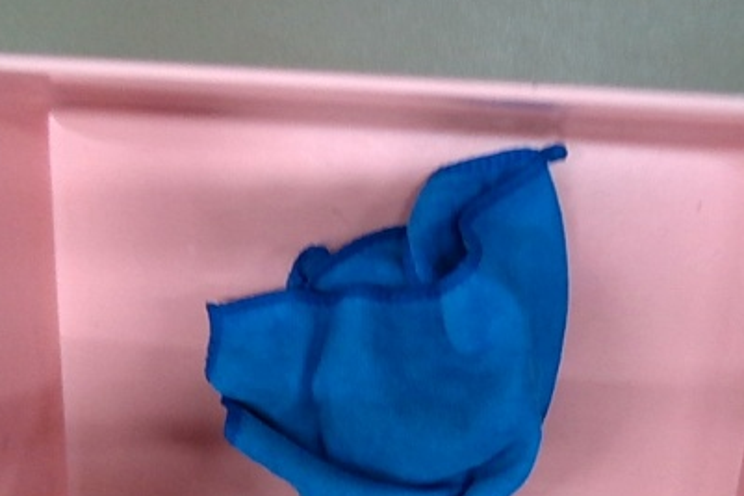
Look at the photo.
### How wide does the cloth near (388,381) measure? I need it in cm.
about 13.5 cm

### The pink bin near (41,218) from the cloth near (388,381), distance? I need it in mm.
about 160 mm

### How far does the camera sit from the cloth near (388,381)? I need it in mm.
about 260 mm

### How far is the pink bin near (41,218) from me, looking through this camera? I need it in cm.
about 29.3 cm

